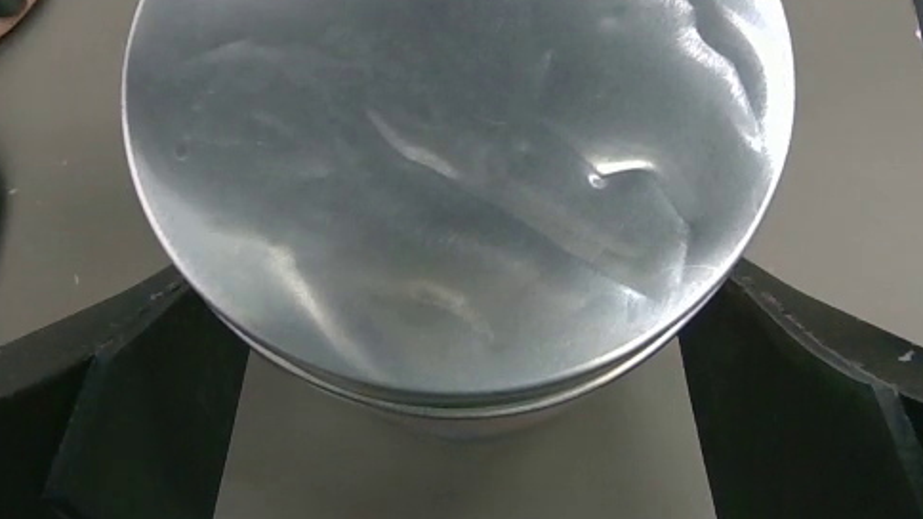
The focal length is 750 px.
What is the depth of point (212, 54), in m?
0.090
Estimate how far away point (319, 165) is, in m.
0.084
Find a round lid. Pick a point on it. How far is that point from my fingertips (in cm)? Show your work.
Where the fingertips would meet: at (462, 252), depth ≈ 14.9 cm
Round lid: at (458, 96), depth ≈ 8.5 cm
Forward = object depth − fingertip depth = 8.5 − 14.9 = -6.4 cm
Right of the fingertips ≈ -0.1 cm
Down from the fingertips ≈ -2.6 cm
Distance = √(forward² + right² + down²) = √((-6.4)² + (-0.1)² + (-2.6)²) = 6.9 cm
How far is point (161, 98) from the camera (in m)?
0.089
